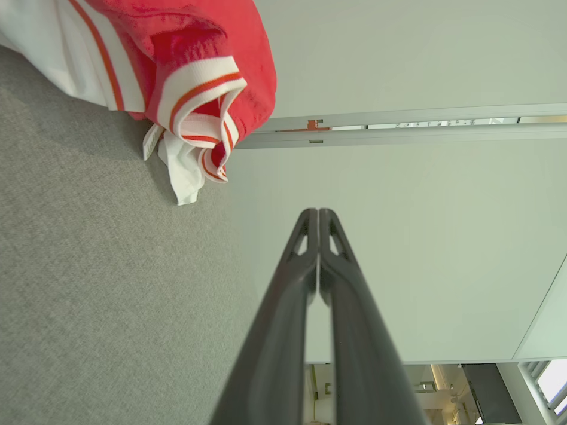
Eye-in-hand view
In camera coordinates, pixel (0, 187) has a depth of 5.5 in.
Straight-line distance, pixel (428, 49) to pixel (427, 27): 1.6 in.
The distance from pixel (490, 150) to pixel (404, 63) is 12.2 in.
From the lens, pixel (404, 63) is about 22.9 in away.
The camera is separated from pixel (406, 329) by 41.0 in.
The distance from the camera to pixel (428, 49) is 22.0 in.
